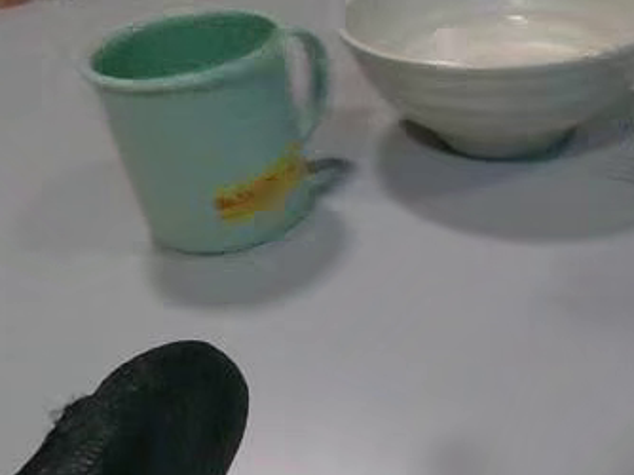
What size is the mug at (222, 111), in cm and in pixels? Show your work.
True size ≈ 10.6 cm
Opposite edges: (182, 13), (276, 238)
Size in the image = √((276 − 182)² + (238 − 13)²) = 244 px
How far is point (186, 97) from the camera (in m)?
0.278
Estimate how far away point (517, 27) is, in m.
0.402
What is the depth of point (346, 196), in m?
0.355
